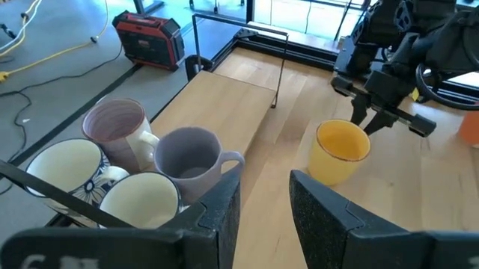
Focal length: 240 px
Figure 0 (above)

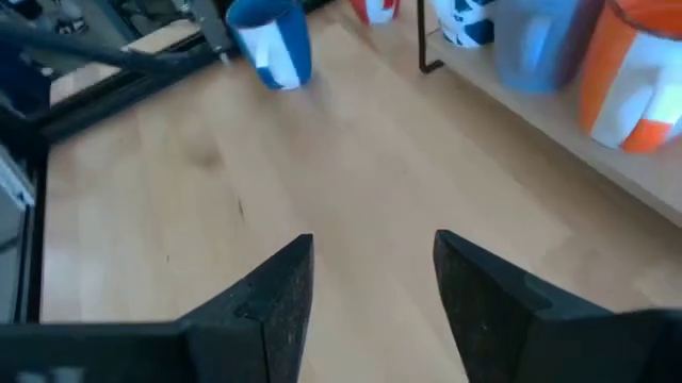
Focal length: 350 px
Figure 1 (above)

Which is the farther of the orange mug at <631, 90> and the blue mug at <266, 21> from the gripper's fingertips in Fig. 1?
blue mug
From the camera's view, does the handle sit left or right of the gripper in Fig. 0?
left
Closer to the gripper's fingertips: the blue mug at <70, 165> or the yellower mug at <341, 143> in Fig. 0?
blue mug
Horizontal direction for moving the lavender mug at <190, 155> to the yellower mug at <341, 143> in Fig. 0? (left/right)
right
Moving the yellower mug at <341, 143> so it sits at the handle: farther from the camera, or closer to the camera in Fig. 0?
closer
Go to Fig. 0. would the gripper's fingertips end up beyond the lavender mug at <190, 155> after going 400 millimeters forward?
yes
